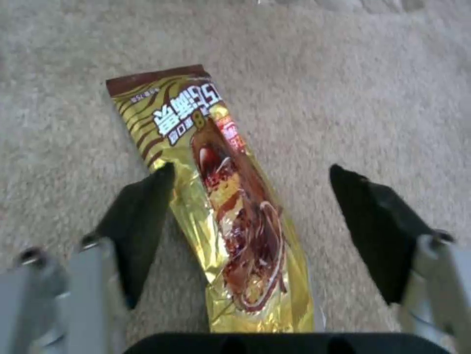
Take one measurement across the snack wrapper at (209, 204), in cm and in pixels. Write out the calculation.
Real size ≈ 5.8 cm
Opposite edges: (176, 219), (266, 181)
Size in the image = √((266 - 176)² + (219 - 181)²) = 98 px
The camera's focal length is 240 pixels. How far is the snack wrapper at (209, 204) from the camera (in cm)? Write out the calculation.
Depth = focal length × real size / size in the image = 240 × 5.8 / 98 = 14.2 cm
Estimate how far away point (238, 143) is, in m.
0.16
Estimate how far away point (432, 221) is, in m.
0.22
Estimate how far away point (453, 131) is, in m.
0.29
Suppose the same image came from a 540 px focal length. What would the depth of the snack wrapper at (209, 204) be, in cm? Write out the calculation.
Depth = focal length × real size / size in the image = 540 × 5.8 / 98 = 32.0 cm
